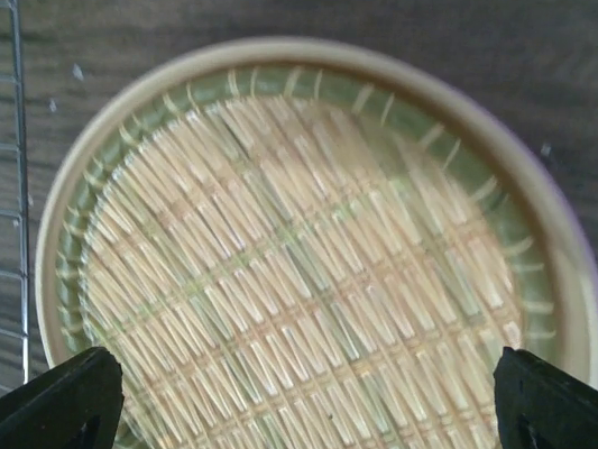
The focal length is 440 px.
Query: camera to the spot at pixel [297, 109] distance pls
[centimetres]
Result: 13.5
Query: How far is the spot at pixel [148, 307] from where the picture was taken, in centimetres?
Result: 17.2
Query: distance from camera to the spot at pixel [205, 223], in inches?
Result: 6.2
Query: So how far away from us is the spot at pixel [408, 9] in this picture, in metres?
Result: 0.150
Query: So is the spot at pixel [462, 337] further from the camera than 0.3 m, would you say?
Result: no
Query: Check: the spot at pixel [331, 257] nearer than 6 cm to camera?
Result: no
